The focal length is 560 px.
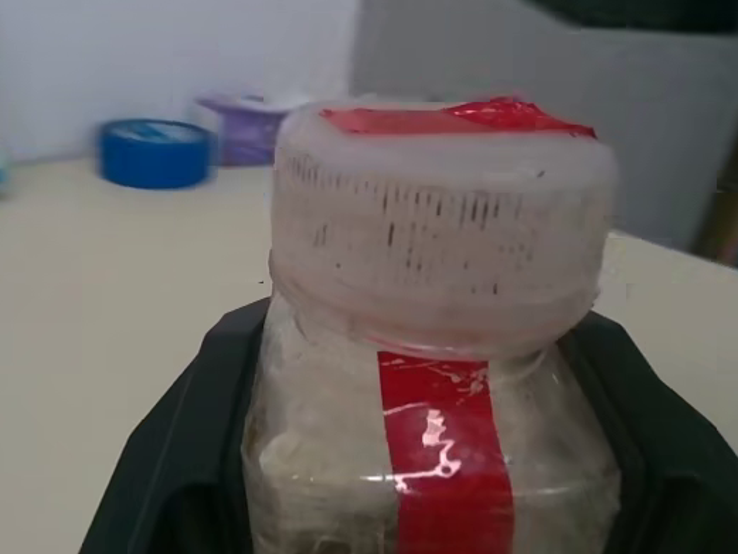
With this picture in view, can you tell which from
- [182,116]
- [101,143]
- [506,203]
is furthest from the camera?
[182,116]

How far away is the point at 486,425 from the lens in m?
0.062

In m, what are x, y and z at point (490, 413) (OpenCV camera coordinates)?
(0.013, 0.015, 0.063)

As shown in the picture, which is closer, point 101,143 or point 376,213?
point 376,213

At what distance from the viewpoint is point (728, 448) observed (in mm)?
65

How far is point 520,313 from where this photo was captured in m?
0.063

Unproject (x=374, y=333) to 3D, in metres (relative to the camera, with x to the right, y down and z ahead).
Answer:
(0.001, 0.006, 0.064)

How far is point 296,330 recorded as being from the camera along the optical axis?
6.9 cm

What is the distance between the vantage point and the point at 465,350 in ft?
0.210

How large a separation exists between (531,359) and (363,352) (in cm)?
2.1

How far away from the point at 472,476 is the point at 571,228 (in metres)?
0.028

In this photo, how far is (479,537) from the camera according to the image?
59mm

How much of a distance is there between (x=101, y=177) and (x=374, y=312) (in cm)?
58.5

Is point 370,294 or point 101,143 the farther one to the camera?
point 101,143

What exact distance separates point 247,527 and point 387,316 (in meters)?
0.028

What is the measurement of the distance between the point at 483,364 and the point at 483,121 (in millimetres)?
28

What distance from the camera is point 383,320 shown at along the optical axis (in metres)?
0.063

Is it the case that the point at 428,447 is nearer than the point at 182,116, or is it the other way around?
the point at 428,447

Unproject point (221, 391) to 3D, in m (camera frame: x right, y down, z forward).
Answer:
(-0.017, 0.014, 0.067)

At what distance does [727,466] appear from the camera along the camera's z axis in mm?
63

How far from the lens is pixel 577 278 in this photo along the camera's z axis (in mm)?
64

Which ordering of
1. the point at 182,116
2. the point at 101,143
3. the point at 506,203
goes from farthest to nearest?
the point at 182,116 → the point at 101,143 → the point at 506,203
